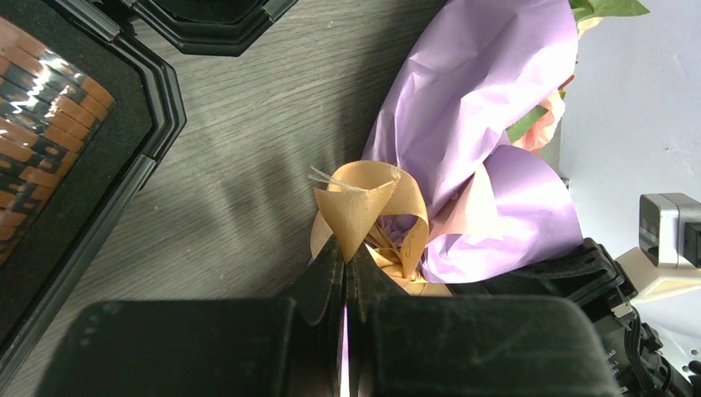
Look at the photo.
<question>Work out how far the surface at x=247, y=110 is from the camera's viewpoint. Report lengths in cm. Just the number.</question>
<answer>18.1</answer>
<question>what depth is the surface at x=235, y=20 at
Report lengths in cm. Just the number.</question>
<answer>10.3</answer>
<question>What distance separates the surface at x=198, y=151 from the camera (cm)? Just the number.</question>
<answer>16.7</answer>
